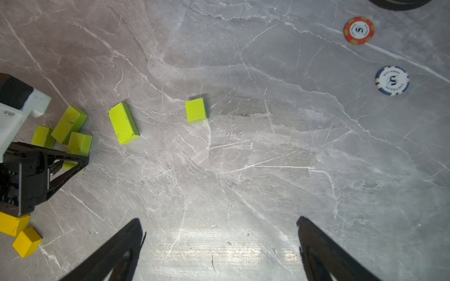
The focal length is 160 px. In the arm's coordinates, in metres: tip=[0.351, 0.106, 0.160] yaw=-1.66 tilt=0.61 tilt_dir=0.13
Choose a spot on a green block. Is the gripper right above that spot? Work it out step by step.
Green block: at (74, 117)
Where the gripper would land: (235, 186)
Offset right in the picture ≈ -0.283 m
Offset up in the picture ≈ 0.105 m
Picture right, in the arm's axes = (cos(yaw), sin(yaw)) = (cos(-1.66), sin(-1.66)) = (-0.089, -0.996)
Picture up, in the arm's axes = (-sin(yaw), cos(yaw)) = (0.996, -0.089)
Move = offset right × picture right + offset up × picture up = -0.283 × (-0.089, -0.996) + 0.105 × (0.996, -0.089) = (0.130, 0.273) m
New position = tip + move = (0.351, 0.106) + (0.130, 0.273) = (0.481, 0.379) m
Length of the move = √(0.130² + 0.273²) = 0.302 m
Lined up (within 0.02 m)? 0.302 ≥ 0.02, so no
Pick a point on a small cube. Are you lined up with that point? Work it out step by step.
Small cube: at (196, 108)
Where the gripper would land: (235, 186)
Offset right in the picture ≈ -0.060 m
Offset up in the picture ≈ 0.111 m
Picture right, in the arm's axes = (cos(yaw), sin(yaw)) = (cos(-1.66), sin(-1.66)) = (-0.089, -0.996)
Picture up, in the arm's axes = (-sin(yaw), cos(yaw)) = (0.996, -0.089)
Move = offset right × picture right + offset up × picture up = -0.060 × (-0.089, -0.996) + 0.111 × (0.996, -0.089) = (0.116, 0.050) m
New position = tip + move = (0.351, 0.106) + (0.116, 0.050) = (0.467, 0.156) m
Length of the move = √(0.116² + 0.050²) = 0.126 m
Lined up (within 0.02 m)? 0.126 ≥ 0.02, so no
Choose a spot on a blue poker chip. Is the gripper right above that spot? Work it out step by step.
Blue poker chip: at (391, 77)
Where the gripper would land: (235, 186)
Offset right in the picture ≈ 0.224 m
Offset up in the picture ≈ 0.147 m
Picture right, in the arm's axes = (cos(yaw), sin(yaw)) = (cos(-1.66), sin(-1.66)) = (-0.089, -0.996)
Picture up, in the arm's axes = (-sin(yaw), cos(yaw)) = (0.996, -0.089)
Move = offset right × picture right + offset up × picture up = 0.224 × (-0.089, -0.996) + 0.147 × (0.996, -0.089) = (0.126, -0.236) m
New position = tip + move = (0.351, 0.106) + (0.126, -0.236) = (0.477, -0.130) m
Length of the move = √(0.126² + (-0.236)²) = 0.268 m
Lined up (within 0.02 m)? 0.268 ≥ 0.02, so no
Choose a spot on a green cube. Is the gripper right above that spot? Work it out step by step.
Green cube: at (43, 138)
Where the gripper would land: (235, 186)
Offset right in the picture ≈ -0.347 m
Offset up in the picture ≈ 0.070 m
Picture right, in the arm's axes = (cos(yaw), sin(yaw)) = (cos(-1.66), sin(-1.66)) = (-0.089, -0.996)
Picture up, in the arm's axes = (-sin(yaw), cos(yaw)) = (0.996, -0.089)
Move = offset right × picture right + offset up × picture up = -0.347 × (-0.089, -0.996) + 0.070 × (0.996, -0.089) = (0.101, 0.339) m
New position = tip + move = (0.351, 0.106) + (0.101, 0.339) = (0.452, 0.445) m
Length of the move = √(0.101² + 0.339²) = 0.354 m
Lined up (within 0.02 m)? 0.354 ≥ 0.02, so no
